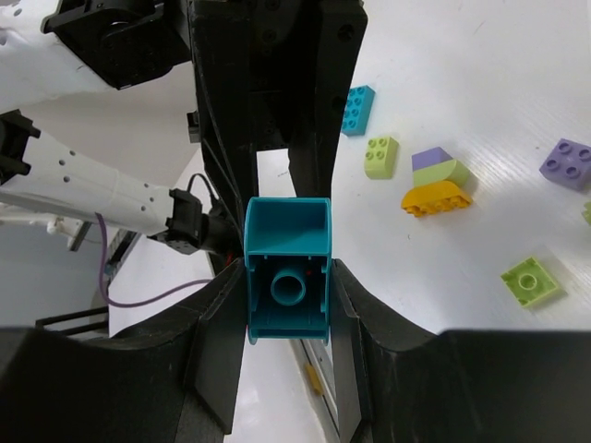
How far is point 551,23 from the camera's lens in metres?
0.349

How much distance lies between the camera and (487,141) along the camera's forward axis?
36.6cm

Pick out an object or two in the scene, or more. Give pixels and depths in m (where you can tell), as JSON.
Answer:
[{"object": "lavender brick", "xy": [571, 163], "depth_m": 0.292}, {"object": "lime brick", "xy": [380, 155], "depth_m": 0.431}, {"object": "cyan plate", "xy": [358, 109], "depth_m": 0.483}, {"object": "lime plate", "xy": [528, 280], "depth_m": 0.294}, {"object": "orange brick", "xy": [436, 197], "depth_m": 0.358}, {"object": "cyan brick", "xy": [286, 277]}]

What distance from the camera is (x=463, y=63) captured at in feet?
1.339

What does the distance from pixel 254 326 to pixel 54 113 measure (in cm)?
74.3

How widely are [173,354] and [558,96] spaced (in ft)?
1.292

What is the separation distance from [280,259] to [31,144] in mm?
388

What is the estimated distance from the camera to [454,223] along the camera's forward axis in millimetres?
369

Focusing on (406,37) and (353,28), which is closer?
(353,28)

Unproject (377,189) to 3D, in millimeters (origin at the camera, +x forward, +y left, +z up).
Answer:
(452, -91, 36)

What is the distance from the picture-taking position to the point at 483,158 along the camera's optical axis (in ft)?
1.197

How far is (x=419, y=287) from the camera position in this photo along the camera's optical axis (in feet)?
1.246

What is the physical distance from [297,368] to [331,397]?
0.057 metres

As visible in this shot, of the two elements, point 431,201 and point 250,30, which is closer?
point 250,30

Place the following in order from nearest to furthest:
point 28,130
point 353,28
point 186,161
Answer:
point 353,28 < point 28,130 < point 186,161

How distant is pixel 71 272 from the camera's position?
2388 mm

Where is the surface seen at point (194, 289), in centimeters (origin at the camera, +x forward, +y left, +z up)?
(70.0, 21.2, -13.6)

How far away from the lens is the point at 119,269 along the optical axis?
1.045m
